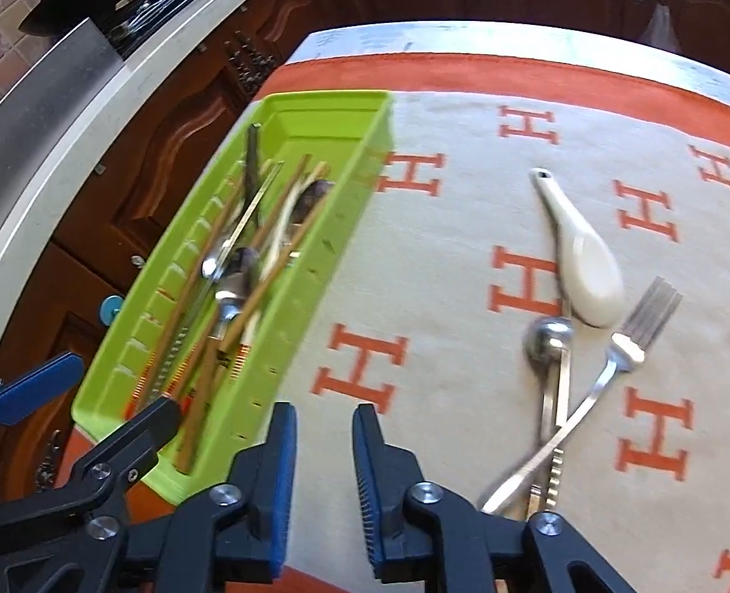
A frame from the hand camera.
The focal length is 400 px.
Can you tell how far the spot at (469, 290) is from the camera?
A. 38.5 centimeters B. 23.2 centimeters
B

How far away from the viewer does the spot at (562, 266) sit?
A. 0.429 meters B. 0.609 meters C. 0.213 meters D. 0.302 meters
C

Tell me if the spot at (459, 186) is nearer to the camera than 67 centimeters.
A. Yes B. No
A

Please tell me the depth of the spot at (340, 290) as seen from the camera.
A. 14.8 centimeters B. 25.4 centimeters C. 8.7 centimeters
B

